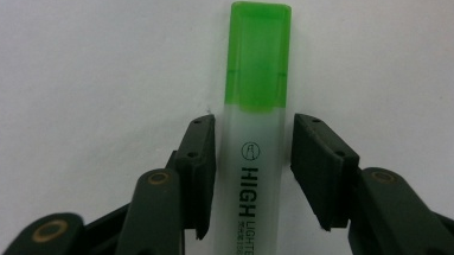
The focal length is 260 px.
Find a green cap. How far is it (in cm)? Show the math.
Location: (260, 20)
Opposite edges: (254, 112), (261, 4)
Size in the image = sqrt((261 - 254)**2 + (112 - 4)**2) = 108 px
Actual size ~ 4.2 cm
Distance = focal length * actual size / size in the image = 260 * 4.2 / 108 = 10.1 cm
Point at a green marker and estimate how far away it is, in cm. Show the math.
Location: (251, 154)
Opposite edges: (223, 130), (282, 134)
Size in the image = sqrt((282 - 223)**2 + (134 - 130)**2) = 59 px
Actual size ~ 2.3 cm
Distance = focal length * actual size / size in the image = 260 * 2.3 / 59 = 10.1 cm
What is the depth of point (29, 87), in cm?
11.0
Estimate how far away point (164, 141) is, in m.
0.111
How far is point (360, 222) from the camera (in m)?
0.063
